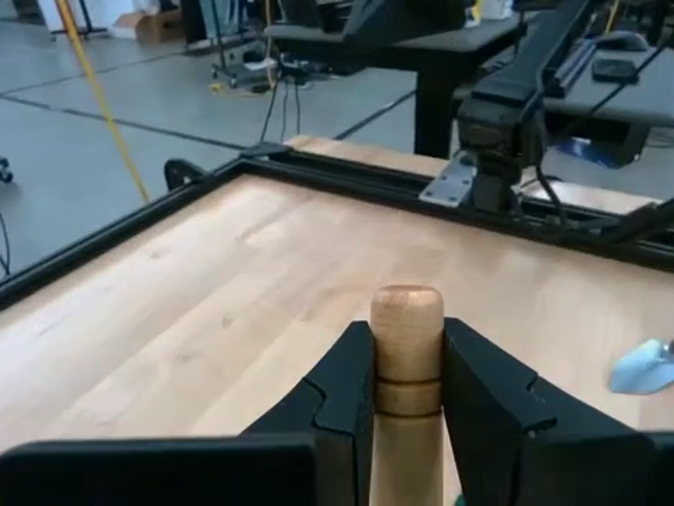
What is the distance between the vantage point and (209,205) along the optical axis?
613 mm

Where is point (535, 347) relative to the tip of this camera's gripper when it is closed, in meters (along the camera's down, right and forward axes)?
(0.061, 0.154, 0.268)

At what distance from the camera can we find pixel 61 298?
1.503 feet

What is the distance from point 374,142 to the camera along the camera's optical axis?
10.215 ft

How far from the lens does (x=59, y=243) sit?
2.229 meters

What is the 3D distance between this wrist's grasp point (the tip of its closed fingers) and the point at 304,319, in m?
0.315

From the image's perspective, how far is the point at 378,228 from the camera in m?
0.549

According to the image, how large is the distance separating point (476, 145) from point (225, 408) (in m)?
0.373

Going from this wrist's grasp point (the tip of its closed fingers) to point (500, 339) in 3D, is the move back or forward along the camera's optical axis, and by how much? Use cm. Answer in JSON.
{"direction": "forward", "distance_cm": 27.8}

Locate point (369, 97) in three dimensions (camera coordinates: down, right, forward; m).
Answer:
(-1.348, 0.291, 3.943)

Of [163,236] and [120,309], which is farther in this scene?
[163,236]

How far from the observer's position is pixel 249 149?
723mm

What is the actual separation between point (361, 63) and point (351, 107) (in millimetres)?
2927

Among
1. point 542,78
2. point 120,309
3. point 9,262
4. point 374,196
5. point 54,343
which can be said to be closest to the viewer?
point 54,343

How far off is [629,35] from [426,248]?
1.017m

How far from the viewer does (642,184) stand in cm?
248.2

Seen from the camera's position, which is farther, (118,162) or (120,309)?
(118,162)

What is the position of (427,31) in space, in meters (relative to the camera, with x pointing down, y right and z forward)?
(-0.141, 0.058, 0.287)

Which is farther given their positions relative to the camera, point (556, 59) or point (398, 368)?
point (556, 59)

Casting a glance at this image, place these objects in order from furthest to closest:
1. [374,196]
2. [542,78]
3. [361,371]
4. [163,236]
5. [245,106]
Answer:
[245,106], [374,196], [163,236], [542,78], [361,371]

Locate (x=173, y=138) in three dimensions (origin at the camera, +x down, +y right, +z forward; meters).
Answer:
(-0.845, -1.203, 3.405)

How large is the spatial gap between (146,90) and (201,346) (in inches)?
189.70

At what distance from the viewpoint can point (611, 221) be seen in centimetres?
47.6

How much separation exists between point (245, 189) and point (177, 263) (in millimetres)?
186

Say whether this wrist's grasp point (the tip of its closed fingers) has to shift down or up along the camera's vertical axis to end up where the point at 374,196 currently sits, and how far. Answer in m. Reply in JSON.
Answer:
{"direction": "up", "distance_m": 0.095}

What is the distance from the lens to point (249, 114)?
12.563 ft

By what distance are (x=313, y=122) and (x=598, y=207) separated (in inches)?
122.25
